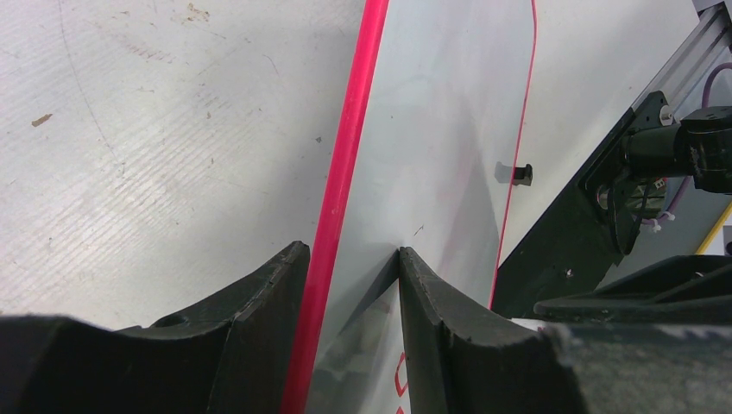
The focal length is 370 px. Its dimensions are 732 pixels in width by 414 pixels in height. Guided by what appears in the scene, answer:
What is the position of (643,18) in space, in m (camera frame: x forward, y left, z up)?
(0.483, -0.366, 0.253)

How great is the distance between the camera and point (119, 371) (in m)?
0.042

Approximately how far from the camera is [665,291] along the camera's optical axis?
0.149m

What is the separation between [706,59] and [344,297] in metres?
0.706

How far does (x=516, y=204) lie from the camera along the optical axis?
0.402m

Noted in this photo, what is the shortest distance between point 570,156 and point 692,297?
324mm

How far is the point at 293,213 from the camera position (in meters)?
0.304

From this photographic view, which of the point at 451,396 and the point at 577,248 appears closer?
the point at 451,396

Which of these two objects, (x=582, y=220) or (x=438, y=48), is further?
(x=582, y=220)

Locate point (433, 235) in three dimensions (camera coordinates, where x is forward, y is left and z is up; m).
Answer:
(0.183, -0.034, -0.012)

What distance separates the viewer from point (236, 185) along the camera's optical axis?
0.285 meters

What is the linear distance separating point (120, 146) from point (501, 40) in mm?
264

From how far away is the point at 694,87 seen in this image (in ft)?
1.744

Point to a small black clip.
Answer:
[520, 174]

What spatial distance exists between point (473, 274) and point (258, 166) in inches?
7.07

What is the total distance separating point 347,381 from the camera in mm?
133

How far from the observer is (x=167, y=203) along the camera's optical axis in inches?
10.48

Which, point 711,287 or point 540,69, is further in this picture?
point 540,69
